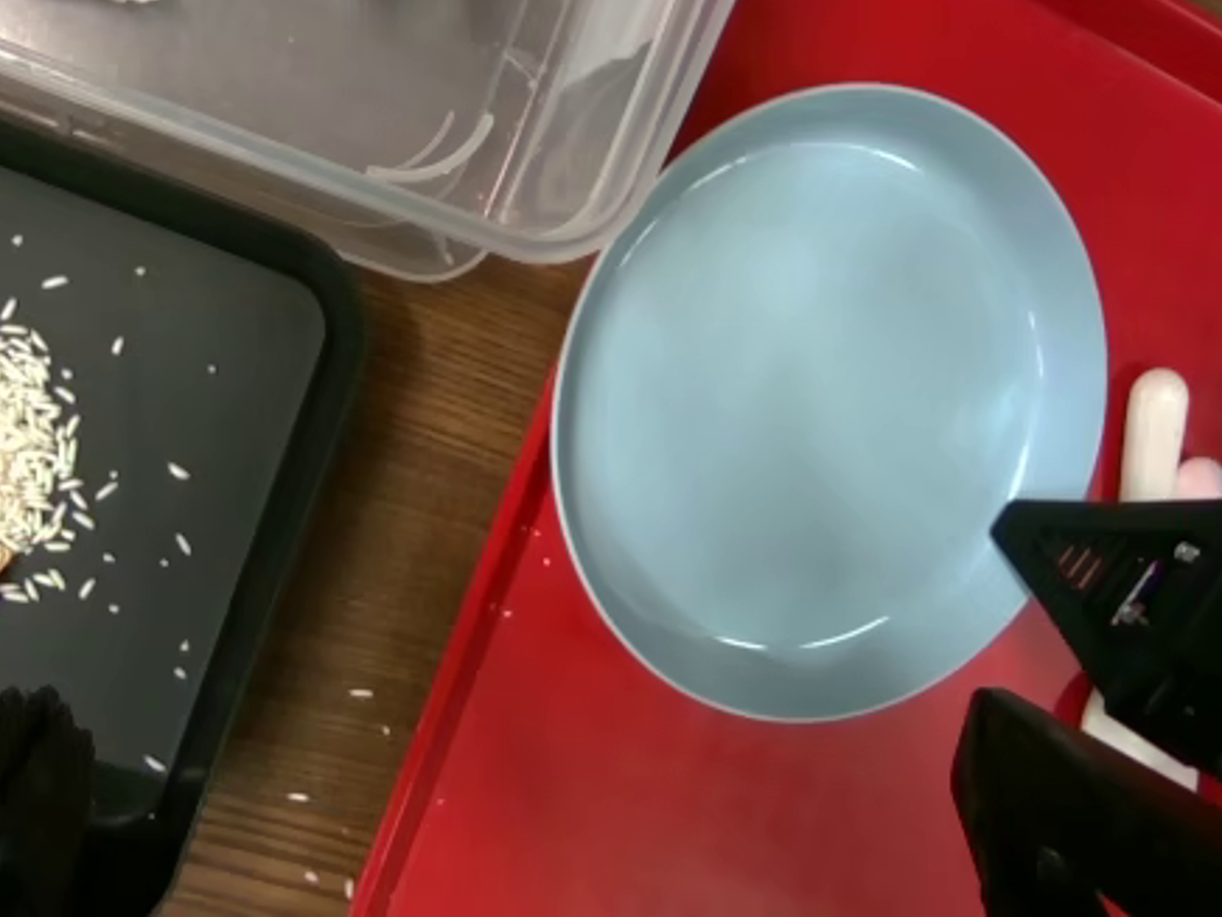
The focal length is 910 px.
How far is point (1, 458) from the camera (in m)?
0.238
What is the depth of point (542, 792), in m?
0.283
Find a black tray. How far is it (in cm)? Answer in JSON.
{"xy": [245, 304], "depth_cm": 24.9}
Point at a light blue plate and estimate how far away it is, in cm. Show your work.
Position in the image: (836, 368)
Endpoints: (670, 683), (985, 124)
Apparent size = √((985 − 670)² + (683 − 124)²) = 642 px
Real size ≈ 19.2 cm
Distance from the camera = focal length × real size / apparent size = 910 × 19.2 / 642 = 27.2 cm
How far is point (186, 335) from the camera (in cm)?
24.7
